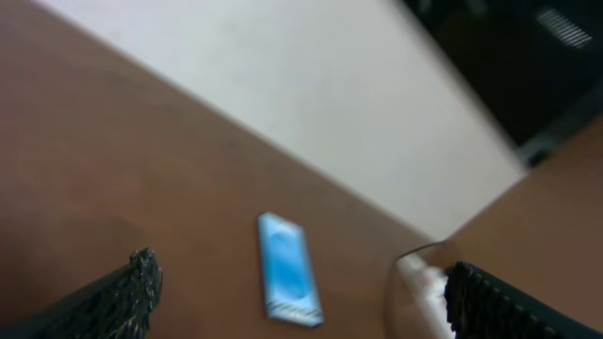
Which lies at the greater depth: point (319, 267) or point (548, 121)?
Point (548, 121), it's more distant.
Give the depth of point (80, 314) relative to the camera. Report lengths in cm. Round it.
Estimated at 7 cm.
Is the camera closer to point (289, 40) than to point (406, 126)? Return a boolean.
true
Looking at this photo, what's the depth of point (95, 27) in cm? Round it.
47 cm.
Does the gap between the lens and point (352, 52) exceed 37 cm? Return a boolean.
true
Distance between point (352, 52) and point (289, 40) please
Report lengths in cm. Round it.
Roughly 13 cm in a straight line.
